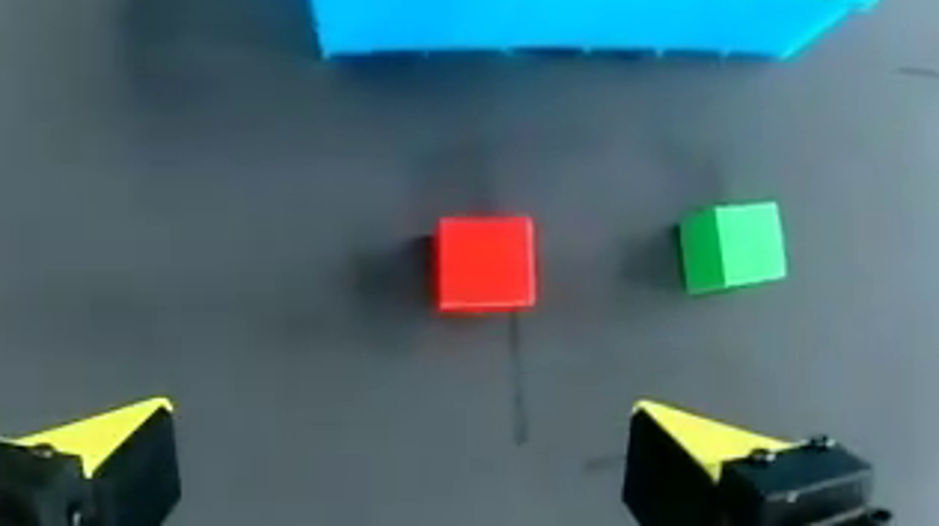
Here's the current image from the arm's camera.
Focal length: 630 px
A crop window is centered on the green cube at (729, 245). To re-center it on the red cube at (485, 263), which way should it slide, right or left?
1. left 2. right
1
To widen the gap between the green cube at (729, 245) and the red cube at (485, 263) by moving only the green cube at (729, 245), should it be shoved right or left in the image?
1. left 2. right
2
